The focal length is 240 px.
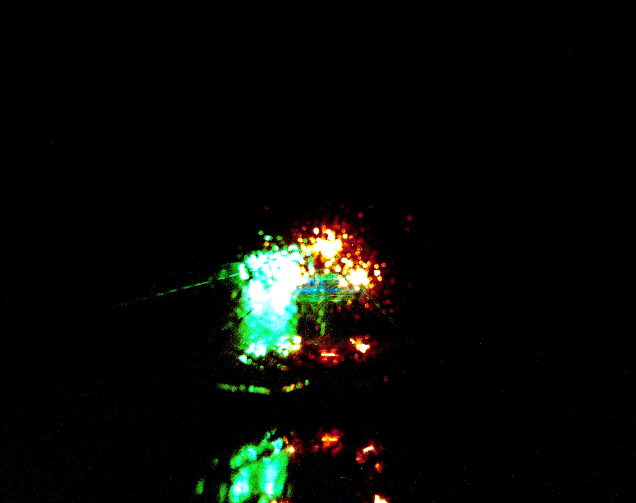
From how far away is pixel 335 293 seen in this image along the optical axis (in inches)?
210

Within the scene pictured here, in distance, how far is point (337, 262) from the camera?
537cm

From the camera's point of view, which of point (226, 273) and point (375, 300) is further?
point (226, 273)

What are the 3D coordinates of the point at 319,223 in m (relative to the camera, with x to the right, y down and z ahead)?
(-0.06, -0.59, 5.48)

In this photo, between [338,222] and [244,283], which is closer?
[338,222]

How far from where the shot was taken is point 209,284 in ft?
36.6

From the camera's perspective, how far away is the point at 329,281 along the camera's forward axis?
534 cm

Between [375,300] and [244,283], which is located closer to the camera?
[375,300]

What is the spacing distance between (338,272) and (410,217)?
71.5 feet

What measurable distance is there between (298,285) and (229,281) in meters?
7.47

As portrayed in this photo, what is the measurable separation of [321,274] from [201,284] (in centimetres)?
789

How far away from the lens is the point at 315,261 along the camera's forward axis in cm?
540

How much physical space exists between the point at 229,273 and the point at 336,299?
11.3 metres

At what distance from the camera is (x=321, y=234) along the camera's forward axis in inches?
214

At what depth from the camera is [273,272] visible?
1513 centimetres

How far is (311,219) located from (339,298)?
1.86 m

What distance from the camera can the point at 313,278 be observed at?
212 inches

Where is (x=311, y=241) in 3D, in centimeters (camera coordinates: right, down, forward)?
(-25, -19, 544)

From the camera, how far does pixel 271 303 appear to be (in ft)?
23.1

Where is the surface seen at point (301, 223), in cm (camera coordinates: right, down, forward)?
(-48, -60, 543)

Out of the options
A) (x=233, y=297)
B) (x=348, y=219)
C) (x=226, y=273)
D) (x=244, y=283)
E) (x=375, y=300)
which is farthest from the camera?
(x=226, y=273)

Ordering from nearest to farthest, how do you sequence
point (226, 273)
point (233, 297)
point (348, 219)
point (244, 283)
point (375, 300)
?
point (348, 219)
point (375, 300)
point (233, 297)
point (244, 283)
point (226, 273)

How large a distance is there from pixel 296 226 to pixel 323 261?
1038 millimetres
